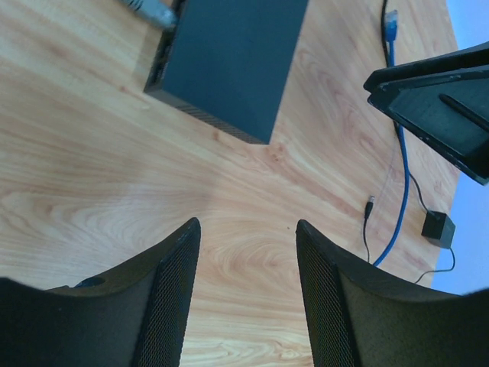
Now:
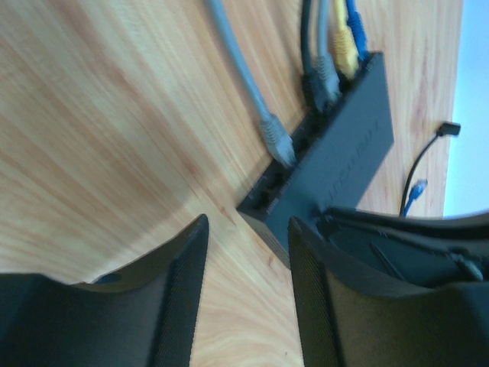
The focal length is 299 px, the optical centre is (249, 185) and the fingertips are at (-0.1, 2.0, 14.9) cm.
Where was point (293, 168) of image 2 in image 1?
[176, 27]
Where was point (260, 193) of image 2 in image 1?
[157, 66]
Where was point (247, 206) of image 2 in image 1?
[150, 83]
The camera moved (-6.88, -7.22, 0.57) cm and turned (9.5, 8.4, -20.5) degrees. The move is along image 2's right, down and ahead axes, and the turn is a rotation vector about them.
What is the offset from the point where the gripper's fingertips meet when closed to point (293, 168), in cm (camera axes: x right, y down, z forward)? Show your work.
In image 1: (176, 27)
Lens distortion: small
With the camera's turn undone = (176, 27) rotated by (-9.5, -8.4, 20.5) degrees = (186, 59)
Shift in y = 59 - 168 = -109 px
Pixels from centre = 59 - 185 = -126 px
Depth = (focal length · move down - pixels from centre · move ahead) / shift = (299 · (-7.22) - (-126) · 0.57) / (-109) = (-2158.78 - (-71.82)) / (-109) = -2086.96 / (-109) = 19.1 cm
Right of the camera = (x - centre x) · depth / focal length = (293 - 249) · 19.1 / 299 = 2.8 cm
Down from the camera = (y - centre y) · depth / focal length = (168 - 185) · 19.1 / 299 = -1.1 cm
From the fingertips = (right, down, depth) - fingertips = (2.8, -1.1, 19.1) - (-0.1, 2.0, 14.9) = (2.9, -3.1, 4.2) cm
Between the fingers? no
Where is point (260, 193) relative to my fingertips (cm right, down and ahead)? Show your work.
In image 1: (157, 66)
Lens distortion: small
With the camera's turn undone = (157, 66) rotated by (-9.5, -8.4, 20.5) degrees = (154, 84)
Shift in y = 84 - 193 = -109 px
Pixels from centre = 84 - 185 = -101 px
Depth = (focal length · move down - pixels from centre · move ahead) / shift = (299 · (-7.22) - (-101) · 0.57) / (-109) = (-2158.78 - (-57.57)) / (-109) = -2101.21 / (-109) = 19.3 cm
Right of the camera = (x - centre x) · depth / focal length = (260 - 249) · 19.3 / 299 = 0.7 cm
Down from the camera = (y - centre y) · depth / focal length = (193 - 185) · 19.3 / 299 = 0.5 cm
From the fingertips = (right, down, depth) - fingertips = (0.7, 0.5, 19.3) - (-0.1, 2.0, 14.9) = (0.8, -1.5, 4.4) cm
Between the fingers? no
